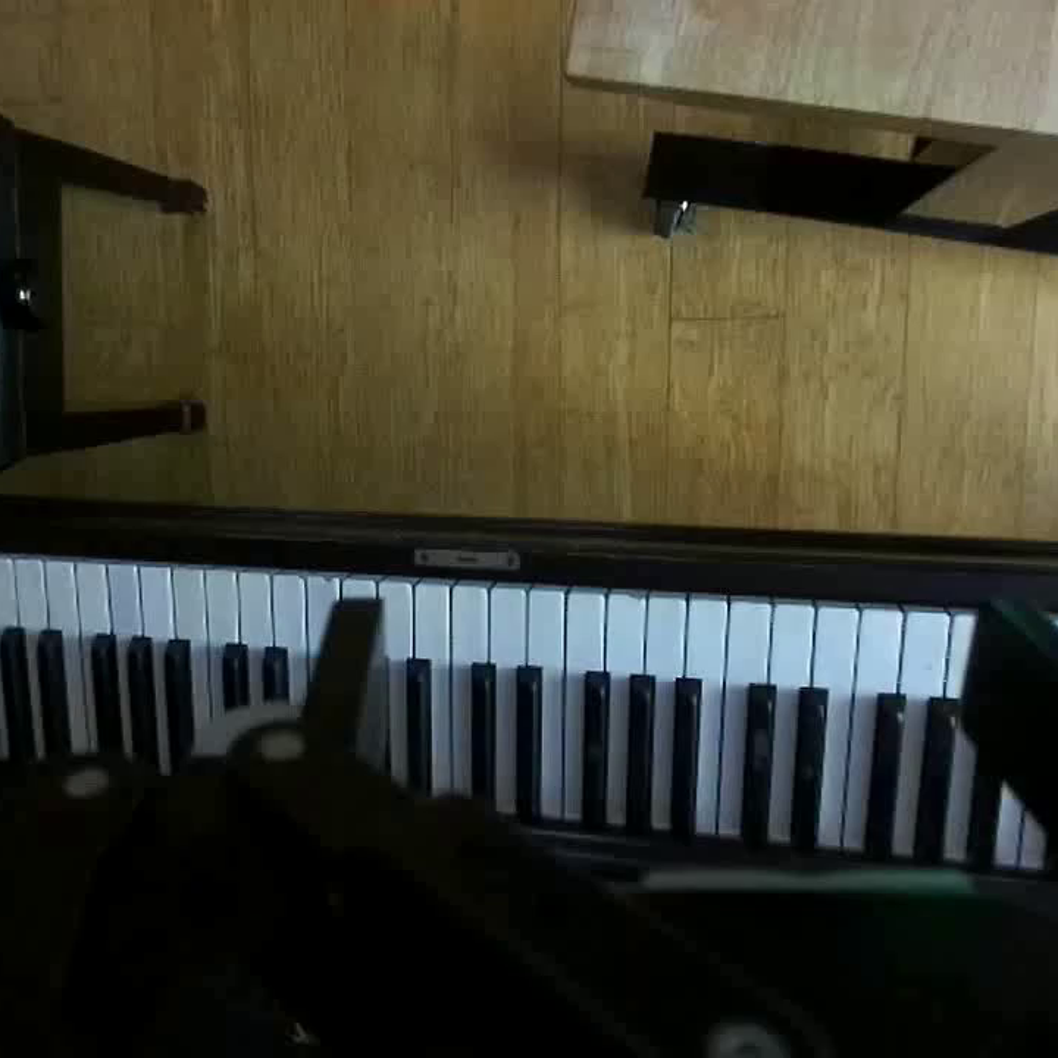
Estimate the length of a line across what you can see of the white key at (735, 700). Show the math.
True size ≈ 14.4 cm
Opposite edges: (733, 835), (738, 600)
Size in the image = √((738 − 733)² + (835 − 600)²) = 235 px
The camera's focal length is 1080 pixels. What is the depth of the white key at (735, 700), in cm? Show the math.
Distance from the camera = focal length × true size / size in the image = 1080 × 14.4 / 235 = 66.2 cm
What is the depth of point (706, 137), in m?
1.162
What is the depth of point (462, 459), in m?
1.417
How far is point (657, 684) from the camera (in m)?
0.637
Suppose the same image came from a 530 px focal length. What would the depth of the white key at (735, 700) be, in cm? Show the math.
Distance from the camera = focal length × true size / size in the image = 530 × 14.4 / 235 = 32.5 cm
